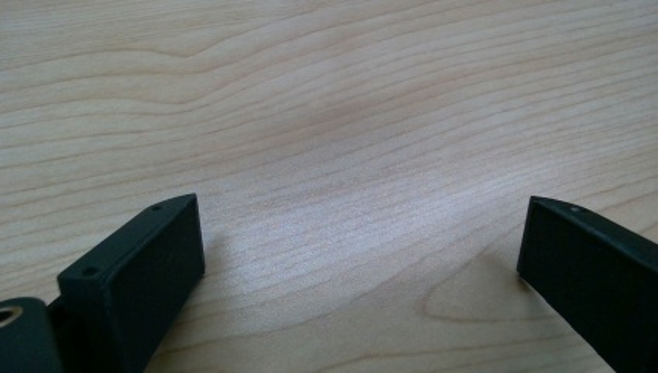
The distance between the lens and pixel (351, 241) is 4.0 inches.
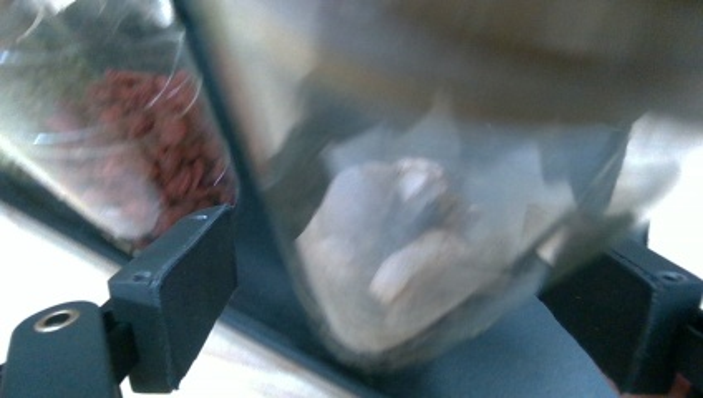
The distance between the lens and pixel (188, 138) is 5.3 inches.
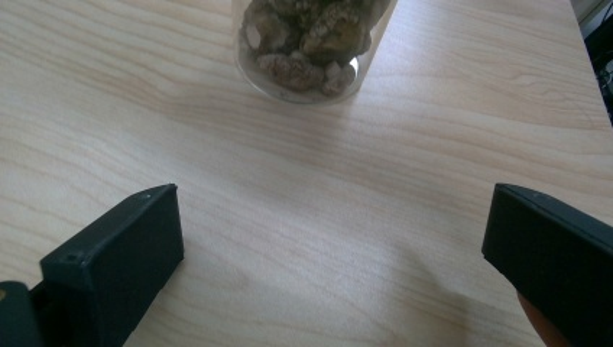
The distance between the lens and pixel (301, 55) is 4.9 inches.
